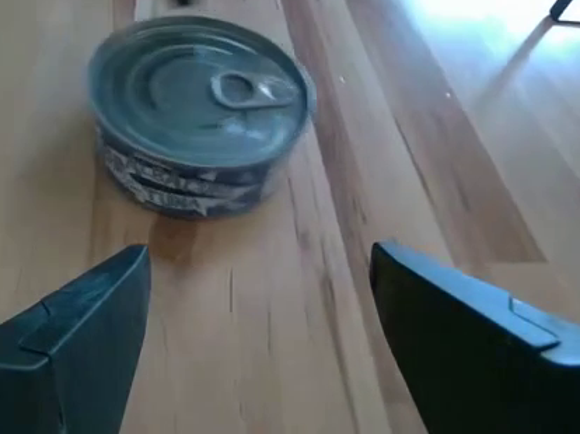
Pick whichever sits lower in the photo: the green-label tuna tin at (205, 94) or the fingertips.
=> the fingertips
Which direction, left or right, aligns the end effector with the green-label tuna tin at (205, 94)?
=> left
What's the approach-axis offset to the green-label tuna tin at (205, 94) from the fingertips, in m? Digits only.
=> 0.077
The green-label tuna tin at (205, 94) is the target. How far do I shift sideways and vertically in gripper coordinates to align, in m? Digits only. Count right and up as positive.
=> [-0.019, 0.028]
